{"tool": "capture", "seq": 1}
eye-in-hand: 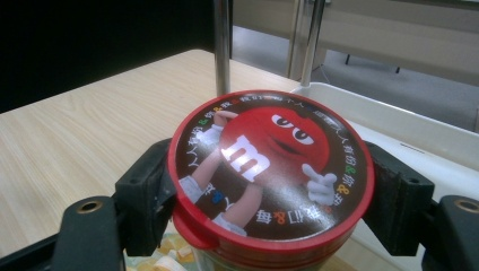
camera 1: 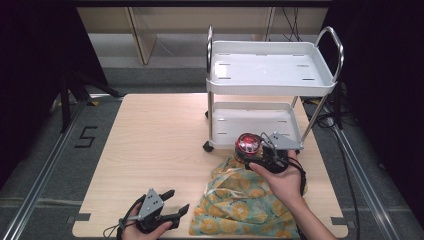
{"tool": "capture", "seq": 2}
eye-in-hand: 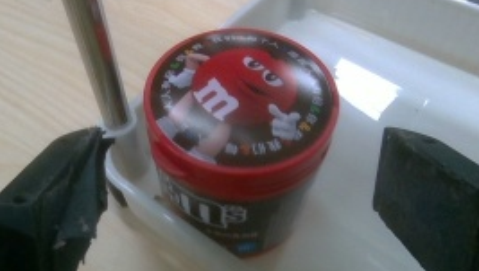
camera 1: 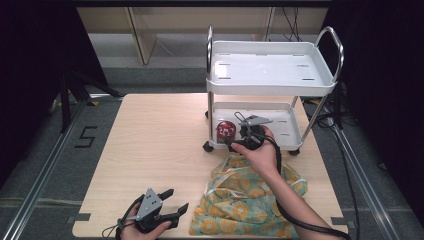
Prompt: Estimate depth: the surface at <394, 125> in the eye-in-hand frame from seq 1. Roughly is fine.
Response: About 33 centimetres.

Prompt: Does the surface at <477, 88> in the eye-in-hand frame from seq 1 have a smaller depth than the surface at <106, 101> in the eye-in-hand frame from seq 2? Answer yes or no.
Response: No.

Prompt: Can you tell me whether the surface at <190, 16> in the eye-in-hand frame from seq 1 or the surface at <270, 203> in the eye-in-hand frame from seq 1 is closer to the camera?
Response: The surface at <270, 203> in the eye-in-hand frame from seq 1.

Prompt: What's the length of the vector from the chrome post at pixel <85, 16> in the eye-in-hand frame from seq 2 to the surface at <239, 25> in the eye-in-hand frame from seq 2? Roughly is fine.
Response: About 13 centimetres.

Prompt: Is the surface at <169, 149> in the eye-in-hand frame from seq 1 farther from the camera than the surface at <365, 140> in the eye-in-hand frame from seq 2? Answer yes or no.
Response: No.

